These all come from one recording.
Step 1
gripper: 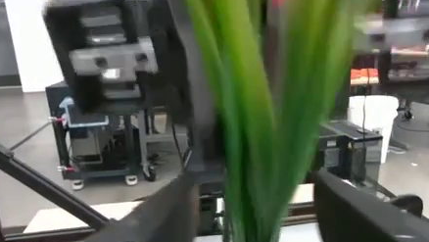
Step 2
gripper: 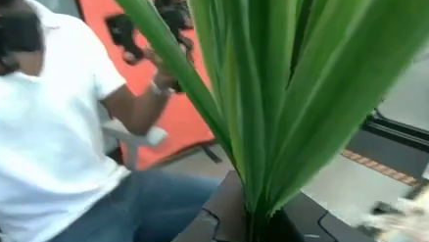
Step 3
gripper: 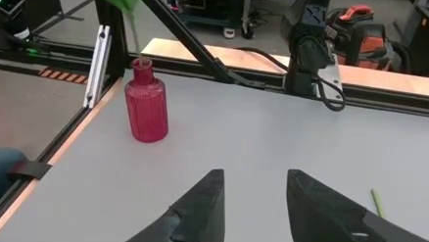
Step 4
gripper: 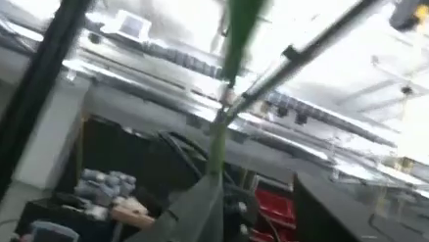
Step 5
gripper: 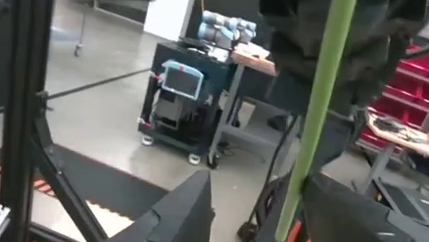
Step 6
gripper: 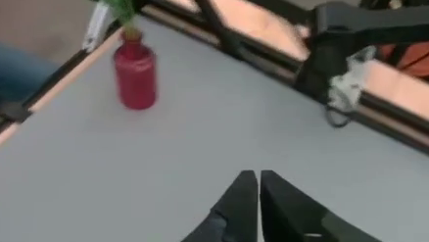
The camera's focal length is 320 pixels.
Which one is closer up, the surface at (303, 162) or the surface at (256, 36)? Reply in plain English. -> the surface at (303, 162)
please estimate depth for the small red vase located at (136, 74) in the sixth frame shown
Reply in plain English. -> The camera is 0.4 metres from the small red vase located at (136, 74) in the sixth frame shown.
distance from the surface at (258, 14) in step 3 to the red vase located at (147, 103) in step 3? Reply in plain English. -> roughly 2.8 metres
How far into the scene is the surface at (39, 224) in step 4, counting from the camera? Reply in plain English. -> The depth is 2.2 metres.
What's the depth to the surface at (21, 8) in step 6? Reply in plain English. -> The camera is 1.8 metres from the surface at (21, 8) in step 6.
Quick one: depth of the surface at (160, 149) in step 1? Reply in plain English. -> The camera is 3.1 metres from the surface at (160, 149) in step 1.
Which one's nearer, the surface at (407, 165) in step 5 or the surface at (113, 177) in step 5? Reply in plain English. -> The surface at (113, 177) in step 5 is the nearer one.
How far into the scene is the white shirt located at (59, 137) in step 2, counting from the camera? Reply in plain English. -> It's 0.8 metres away.
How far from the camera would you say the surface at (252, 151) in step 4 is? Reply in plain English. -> It's 4.9 metres away.
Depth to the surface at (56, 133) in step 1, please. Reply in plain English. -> It's about 2.5 metres away.
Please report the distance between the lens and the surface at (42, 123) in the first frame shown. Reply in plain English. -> Depth: 4.4 metres.
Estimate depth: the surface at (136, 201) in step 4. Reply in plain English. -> Close to 2.9 metres.
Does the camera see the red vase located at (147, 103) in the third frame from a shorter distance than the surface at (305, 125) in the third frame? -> Yes
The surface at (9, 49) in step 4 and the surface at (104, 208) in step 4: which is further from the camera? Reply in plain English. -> The surface at (9, 49) in step 4 is the more distant one.
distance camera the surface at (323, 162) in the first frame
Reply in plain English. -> It's about 2.2 metres away.
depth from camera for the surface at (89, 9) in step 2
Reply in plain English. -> Maybe 1.4 metres.
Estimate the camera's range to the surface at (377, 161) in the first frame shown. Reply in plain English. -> I'd estimate 2.3 metres.
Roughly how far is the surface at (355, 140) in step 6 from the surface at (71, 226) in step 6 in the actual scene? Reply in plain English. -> It's about 0.4 metres.
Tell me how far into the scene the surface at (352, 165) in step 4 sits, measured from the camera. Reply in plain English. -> Approximately 4.8 metres.
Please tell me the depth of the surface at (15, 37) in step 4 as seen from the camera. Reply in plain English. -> I'd say 4.4 metres.
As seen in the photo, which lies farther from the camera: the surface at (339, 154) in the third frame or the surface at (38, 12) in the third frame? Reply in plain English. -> The surface at (38, 12) in the third frame, it's more distant.
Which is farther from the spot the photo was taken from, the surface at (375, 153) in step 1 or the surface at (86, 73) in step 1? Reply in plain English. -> The surface at (375, 153) in step 1 is further away.
